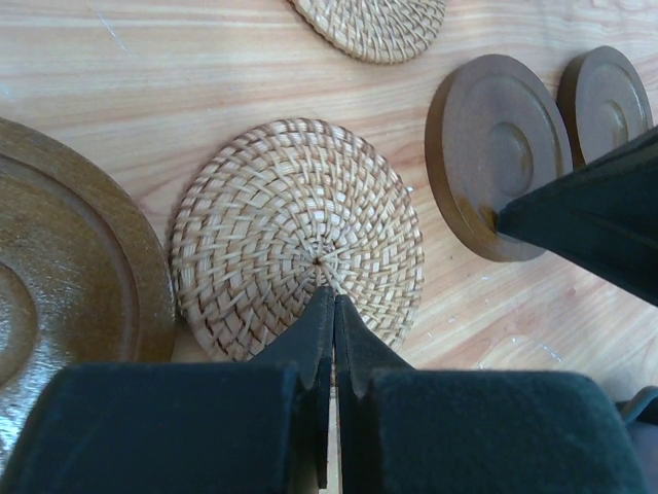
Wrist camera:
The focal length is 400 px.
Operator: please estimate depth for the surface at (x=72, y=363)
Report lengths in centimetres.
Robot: 11.2 centimetres
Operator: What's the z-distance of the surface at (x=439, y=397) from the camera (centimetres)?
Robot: 3.3 centimetres
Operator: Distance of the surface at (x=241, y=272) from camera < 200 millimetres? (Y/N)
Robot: Y
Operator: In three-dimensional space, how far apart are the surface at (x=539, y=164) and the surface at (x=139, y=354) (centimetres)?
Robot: 21.8 centimetres
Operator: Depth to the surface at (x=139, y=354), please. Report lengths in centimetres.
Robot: 11.7 centimetres
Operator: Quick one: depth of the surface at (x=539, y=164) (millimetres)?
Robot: 225 millimetres
